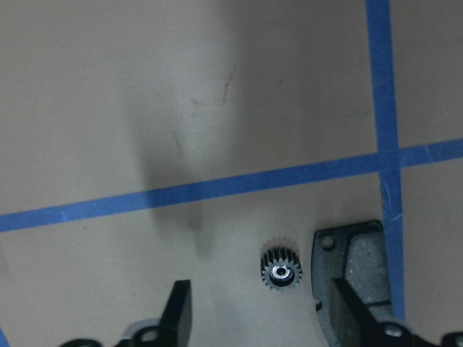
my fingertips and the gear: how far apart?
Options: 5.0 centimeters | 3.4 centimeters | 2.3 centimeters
2.3 centimeters
